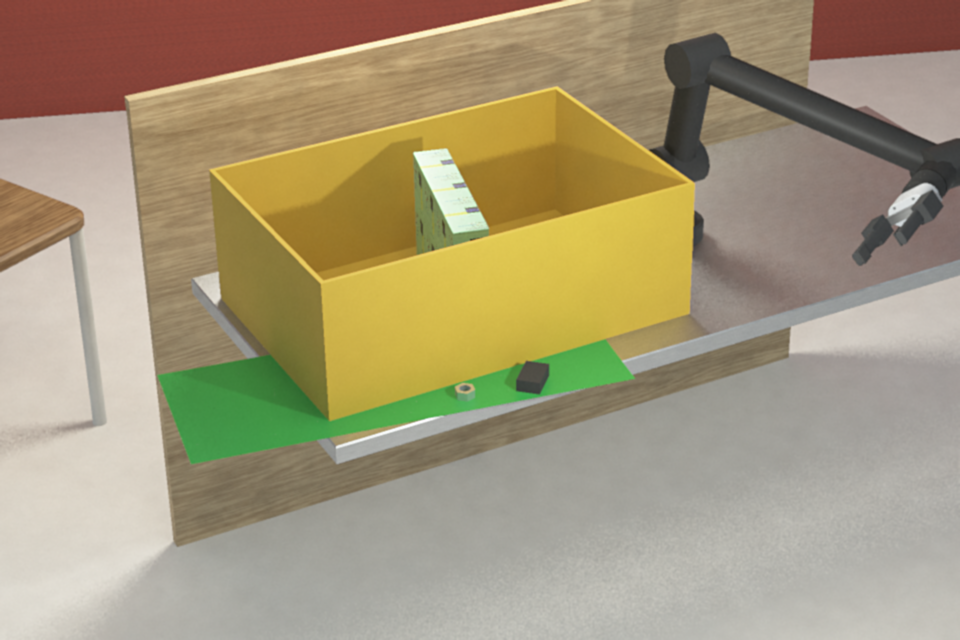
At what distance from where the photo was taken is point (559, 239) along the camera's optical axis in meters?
2.99

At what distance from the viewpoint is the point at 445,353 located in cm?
298.3

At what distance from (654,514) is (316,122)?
961mm

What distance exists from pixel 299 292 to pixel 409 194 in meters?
0.46

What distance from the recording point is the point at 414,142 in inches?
129.07

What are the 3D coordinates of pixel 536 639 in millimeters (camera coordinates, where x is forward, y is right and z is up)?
(3526, 95, -537)

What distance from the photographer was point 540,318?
3039 mm

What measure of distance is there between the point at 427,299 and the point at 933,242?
0.92m

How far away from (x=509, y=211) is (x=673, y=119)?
0.34m

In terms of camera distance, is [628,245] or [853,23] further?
[853,23]

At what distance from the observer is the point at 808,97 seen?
10.346 feet

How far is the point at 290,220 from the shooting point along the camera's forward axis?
3232 mm

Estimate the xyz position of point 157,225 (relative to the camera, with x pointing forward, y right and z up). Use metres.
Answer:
(3.449, -0.530, 0.155)

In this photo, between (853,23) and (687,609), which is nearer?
(687,609)

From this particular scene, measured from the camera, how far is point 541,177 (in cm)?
343.0

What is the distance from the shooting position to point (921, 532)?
12.369ft

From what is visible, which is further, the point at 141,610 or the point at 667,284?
the point at 141,610
